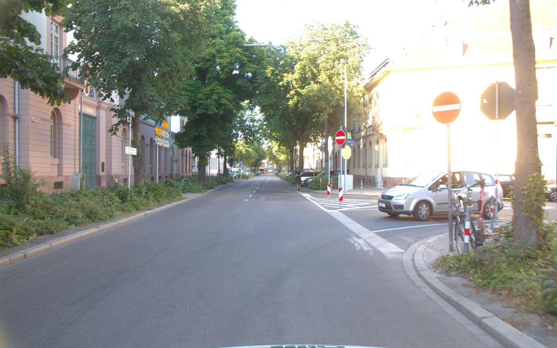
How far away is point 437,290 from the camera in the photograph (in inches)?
237

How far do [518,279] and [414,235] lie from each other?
541cm

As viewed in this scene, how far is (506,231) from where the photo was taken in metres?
7.39

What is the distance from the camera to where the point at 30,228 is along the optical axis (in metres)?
9.91

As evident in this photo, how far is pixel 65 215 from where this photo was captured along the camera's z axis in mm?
12405

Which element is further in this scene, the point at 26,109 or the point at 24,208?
the point at 26,109

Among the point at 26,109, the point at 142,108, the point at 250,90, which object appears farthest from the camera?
the point at 250,90

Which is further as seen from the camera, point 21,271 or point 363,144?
point 363,144

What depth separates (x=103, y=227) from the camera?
41.7 feet

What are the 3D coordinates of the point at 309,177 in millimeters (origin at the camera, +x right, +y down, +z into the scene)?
(2271, 481, 39370)

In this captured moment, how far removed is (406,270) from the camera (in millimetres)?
7135

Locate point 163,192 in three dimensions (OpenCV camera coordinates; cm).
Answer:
(-548, 94, 2150)

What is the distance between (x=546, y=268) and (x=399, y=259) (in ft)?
11.0

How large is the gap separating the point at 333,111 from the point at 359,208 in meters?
19.7

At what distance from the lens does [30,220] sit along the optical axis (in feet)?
38.5

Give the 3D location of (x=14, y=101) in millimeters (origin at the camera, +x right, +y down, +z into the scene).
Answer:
(-11936, -2944, 20861)

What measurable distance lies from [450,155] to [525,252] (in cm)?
2761

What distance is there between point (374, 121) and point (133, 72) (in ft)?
66.8

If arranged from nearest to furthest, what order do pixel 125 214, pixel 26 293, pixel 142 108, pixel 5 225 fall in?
pixel 26 293, pixel 5 225, pixel 125 214, pixel 142 108

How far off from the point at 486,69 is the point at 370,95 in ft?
35.5

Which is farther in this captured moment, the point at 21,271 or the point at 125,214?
the point at 125,214

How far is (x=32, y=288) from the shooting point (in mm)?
6399

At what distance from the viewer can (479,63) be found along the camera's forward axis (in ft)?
104
